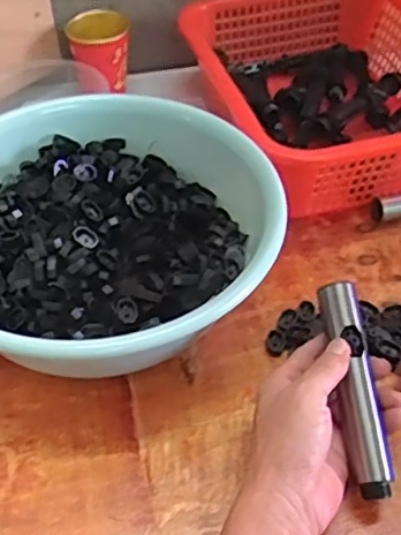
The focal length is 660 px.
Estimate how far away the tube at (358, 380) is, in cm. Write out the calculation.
Opposite edges: (331, 284), (377, 501)
True size: about 15.4 cm
Apparent size = sqrt((377 - 331)^2 + (501 - 284)^2) = 222 px
Distance = focal length * true size / apparent size = 660 * 15.4 / 222 = 45.8 cm
